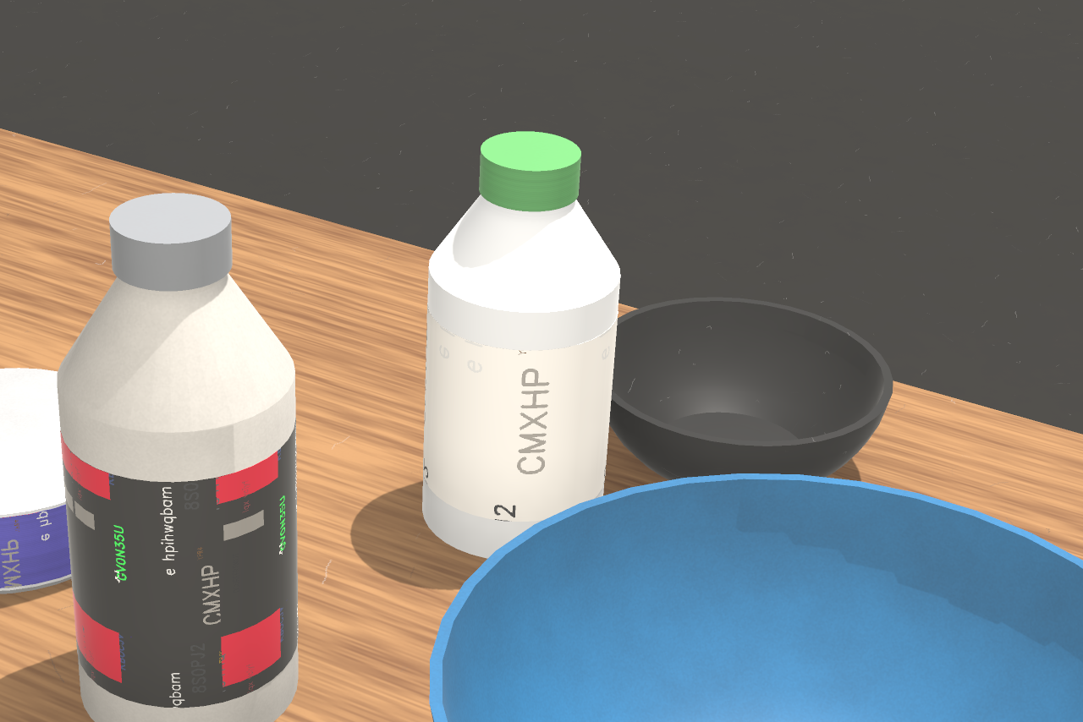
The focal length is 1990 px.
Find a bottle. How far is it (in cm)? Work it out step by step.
Location: (180, 481)
Endpoints: (62, 460), (296, 456)
Size in pixels = sqrt((296 - 62)^2 + (460 - 456)^2) = 234 px
Actual size ≈ 6.0 cm
Depth = focal length * actual size / size in pixels = 1990 * 6.0 / 234 = 51.0 cm
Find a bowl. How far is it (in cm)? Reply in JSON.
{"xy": [743, 389], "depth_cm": 71.2}
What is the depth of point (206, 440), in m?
0.50
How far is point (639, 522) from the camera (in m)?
0.55
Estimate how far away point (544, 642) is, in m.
0.53
